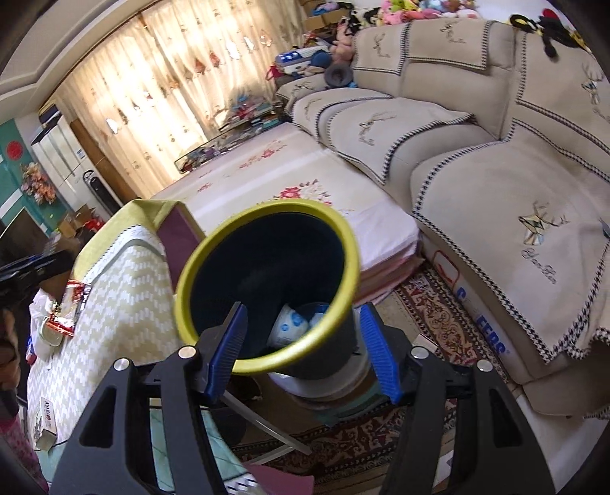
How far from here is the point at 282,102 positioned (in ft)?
6.540

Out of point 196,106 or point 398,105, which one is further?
point 196,106

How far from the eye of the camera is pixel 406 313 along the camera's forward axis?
79.2 centimetres

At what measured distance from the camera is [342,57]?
1493 mm

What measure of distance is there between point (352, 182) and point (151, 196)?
8.492 ft

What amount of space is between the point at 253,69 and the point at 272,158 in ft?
4.703

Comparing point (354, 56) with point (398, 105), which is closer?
point (398, 105)

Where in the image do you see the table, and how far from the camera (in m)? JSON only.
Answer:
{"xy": [126, 274], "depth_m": 0.266}

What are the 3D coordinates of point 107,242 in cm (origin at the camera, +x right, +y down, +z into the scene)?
(-40.9, -1.6, 36.3)

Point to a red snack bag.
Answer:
(69, 308)

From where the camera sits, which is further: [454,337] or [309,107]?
[309,107]

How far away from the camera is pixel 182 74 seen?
1772 mm

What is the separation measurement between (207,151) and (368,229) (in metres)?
2.091

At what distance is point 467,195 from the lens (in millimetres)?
481

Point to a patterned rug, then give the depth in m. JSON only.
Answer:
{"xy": [439, 324], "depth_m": 0.721}

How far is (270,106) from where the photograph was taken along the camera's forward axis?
83.09 inches

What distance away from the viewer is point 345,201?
3.298 feet

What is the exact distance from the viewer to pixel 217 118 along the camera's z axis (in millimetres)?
2291

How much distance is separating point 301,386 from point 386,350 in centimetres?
37.2

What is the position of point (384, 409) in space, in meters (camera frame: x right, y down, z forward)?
(0.264, 0.516, 0.597)
